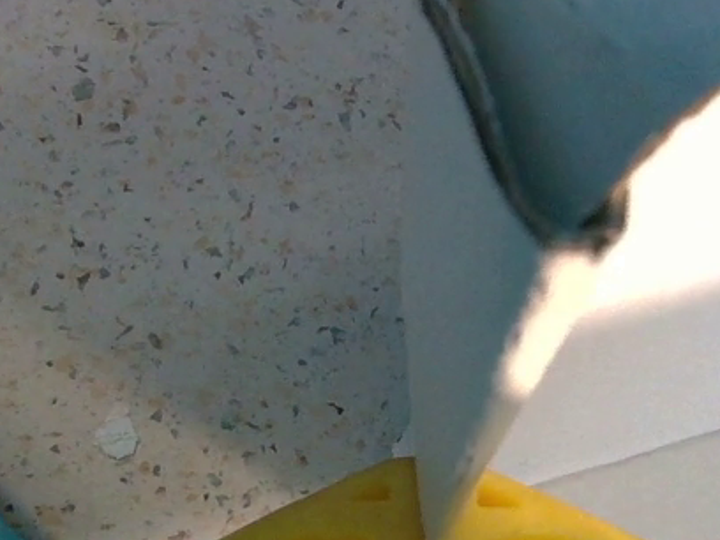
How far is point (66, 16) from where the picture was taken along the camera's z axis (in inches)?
5.85

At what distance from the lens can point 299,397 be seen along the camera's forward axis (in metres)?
0.14

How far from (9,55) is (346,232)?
0.256 feet

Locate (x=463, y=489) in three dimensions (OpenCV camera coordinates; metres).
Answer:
(0.010, 0.021, 0.067)

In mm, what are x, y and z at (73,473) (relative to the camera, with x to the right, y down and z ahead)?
(-55, 39, 139)

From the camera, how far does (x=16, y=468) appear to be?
138 millimetres

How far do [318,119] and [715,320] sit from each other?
0.10 meters

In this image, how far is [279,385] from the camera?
0.476 feet

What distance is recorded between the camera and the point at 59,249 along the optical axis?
0.471 feet

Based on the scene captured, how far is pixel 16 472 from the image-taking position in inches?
5.45

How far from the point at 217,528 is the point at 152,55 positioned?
9.9cm

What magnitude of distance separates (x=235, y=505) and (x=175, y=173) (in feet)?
0.23

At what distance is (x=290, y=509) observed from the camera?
0.08 m

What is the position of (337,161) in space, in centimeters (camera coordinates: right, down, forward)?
(-0.5, -2.4, 15.1)

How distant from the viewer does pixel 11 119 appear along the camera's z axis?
0.477ft

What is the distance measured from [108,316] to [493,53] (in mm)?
109

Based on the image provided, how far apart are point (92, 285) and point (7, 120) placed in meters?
0.04

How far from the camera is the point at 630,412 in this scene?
0.15m
